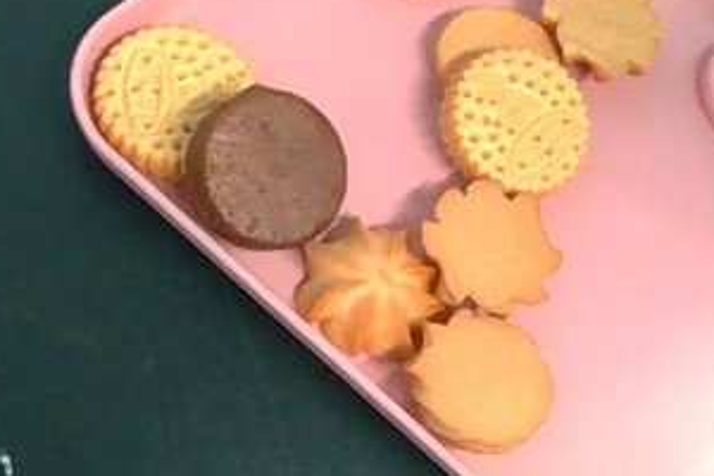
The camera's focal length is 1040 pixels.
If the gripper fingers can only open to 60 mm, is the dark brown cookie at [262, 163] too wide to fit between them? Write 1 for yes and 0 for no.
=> 0
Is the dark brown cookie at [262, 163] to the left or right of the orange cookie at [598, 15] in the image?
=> left
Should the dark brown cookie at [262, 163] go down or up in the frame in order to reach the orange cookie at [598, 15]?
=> up
